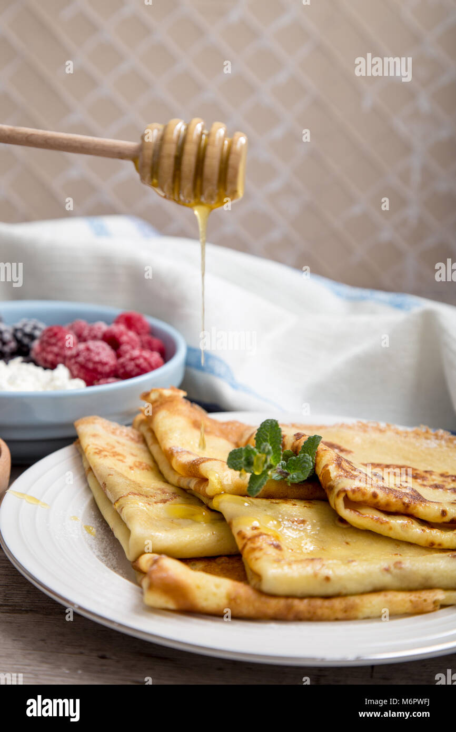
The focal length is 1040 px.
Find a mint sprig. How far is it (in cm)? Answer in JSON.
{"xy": [273, 458], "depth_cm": 41.9}
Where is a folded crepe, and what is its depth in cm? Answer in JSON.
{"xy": [202, 448], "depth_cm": 45.9}
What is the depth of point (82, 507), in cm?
44.7
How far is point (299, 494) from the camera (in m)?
0.430
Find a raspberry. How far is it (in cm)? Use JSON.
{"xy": [91, 362], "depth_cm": 55.1}
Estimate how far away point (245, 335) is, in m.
0.635
